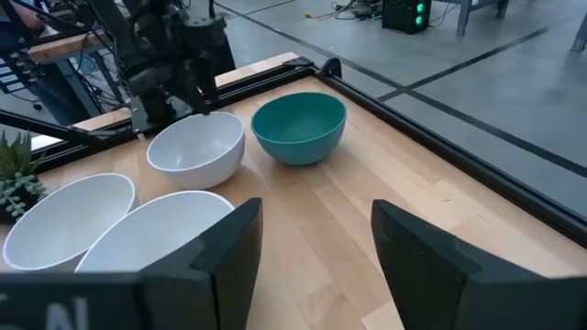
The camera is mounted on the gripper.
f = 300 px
Q: Quick check: is the bright turquoise smooth bowl at 298,123 more than 3 inches wide?
A: Yep.
Q: If you use the bright turquoise smooth bowl at 298,123 as a reference, is the white round smooth bowl at 61,225 on the left or the right in the photo?
A: left
Q: Direction in the image for moving the white round smooth bowl at 61,225 to the bright turquoise smooth bowl at 298,123? Answer up or down.
A: up
